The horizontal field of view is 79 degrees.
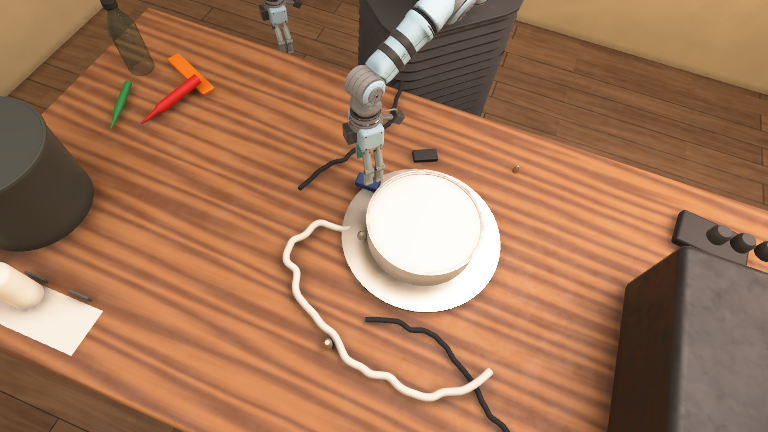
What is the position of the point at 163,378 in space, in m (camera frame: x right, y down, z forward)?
(-0.441, 0.325, 0.932)

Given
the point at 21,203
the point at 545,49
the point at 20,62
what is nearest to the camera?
the point at 21,203

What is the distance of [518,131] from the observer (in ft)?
4.271

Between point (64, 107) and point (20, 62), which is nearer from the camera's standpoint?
point (64, 107)

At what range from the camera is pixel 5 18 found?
6.886 ft

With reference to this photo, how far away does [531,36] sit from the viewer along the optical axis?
105.09 inches

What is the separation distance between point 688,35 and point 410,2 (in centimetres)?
191.2

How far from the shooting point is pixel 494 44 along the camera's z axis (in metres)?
1.451

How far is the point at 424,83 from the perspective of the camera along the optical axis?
146.0 centimetres

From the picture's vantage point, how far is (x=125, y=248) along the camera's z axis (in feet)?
3.481

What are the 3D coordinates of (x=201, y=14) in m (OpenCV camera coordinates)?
(-1.013, -1.118, 2.587)

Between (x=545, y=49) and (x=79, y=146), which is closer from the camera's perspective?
(x=79, y=146)

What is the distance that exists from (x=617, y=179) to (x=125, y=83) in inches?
53.29

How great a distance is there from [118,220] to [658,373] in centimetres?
116.8

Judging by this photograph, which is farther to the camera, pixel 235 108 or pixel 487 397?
pixel 235 108

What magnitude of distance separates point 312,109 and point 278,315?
23.07 inches

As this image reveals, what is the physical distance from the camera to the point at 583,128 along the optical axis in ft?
7.728

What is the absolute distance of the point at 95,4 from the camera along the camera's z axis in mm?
2516

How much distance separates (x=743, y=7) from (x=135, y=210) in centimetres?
277.4

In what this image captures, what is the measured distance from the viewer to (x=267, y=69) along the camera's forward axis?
53.41 inches

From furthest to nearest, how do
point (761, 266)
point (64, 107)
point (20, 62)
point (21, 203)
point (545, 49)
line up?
1. point (545, 49)
2. point (20, 62)
3. point (64, 107)
4. point (761, 266)
5. point (21, 203)

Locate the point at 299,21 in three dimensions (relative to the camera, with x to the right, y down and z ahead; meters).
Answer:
(-0.473, -1.088, 2.609)

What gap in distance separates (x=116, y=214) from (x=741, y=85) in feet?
10.061
